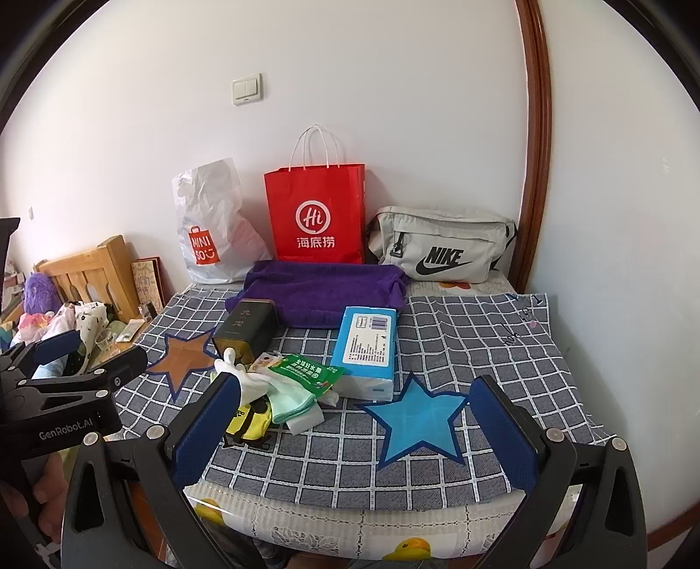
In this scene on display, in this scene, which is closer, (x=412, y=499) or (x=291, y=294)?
(x=412, y=499)

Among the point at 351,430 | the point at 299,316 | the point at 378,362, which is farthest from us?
the point at 299,316

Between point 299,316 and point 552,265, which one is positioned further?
point 552,265

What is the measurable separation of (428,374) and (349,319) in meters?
0.159

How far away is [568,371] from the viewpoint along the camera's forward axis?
1.250 ft

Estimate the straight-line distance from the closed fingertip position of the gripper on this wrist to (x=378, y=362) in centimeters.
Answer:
24.8

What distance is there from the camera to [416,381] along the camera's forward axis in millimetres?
408

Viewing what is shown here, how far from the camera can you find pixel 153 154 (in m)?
0.627

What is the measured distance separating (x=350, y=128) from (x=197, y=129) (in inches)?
18.41

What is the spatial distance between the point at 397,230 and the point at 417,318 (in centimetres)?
23.0

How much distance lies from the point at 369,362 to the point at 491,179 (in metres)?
0.632

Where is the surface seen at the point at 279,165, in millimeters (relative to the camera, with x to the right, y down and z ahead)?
(-211, -368, 666)

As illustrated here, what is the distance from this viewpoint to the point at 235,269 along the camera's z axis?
2.118 feet

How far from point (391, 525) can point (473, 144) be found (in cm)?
82.6

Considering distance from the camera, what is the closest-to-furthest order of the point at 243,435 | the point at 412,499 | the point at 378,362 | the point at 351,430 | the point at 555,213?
the point at 412,499
the point at 243,435
the point at 351,430
the point at 378,362
the point at 555,213

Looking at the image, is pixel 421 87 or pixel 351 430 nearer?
pixel 351 430

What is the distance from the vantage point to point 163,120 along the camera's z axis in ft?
1.849

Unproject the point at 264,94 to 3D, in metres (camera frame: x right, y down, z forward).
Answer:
(-0.246, -0.553, 0.550)

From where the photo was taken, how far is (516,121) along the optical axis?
0.543m

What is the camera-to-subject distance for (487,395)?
9.2cm

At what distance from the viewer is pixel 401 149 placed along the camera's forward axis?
632mm

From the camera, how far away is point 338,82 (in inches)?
21.12

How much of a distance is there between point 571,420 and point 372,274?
0.534 meters

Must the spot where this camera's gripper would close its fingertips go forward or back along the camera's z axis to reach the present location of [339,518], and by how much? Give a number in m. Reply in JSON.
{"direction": "forward", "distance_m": 0.103}

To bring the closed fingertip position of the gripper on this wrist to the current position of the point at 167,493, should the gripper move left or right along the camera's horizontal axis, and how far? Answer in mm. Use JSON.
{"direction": "left", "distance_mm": 47}

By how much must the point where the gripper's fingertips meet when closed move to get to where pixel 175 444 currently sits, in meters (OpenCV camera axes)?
(-0.055, 0.007, -0.071)

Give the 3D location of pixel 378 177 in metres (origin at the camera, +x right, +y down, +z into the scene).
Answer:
(0.062, -0.326, 0.676)
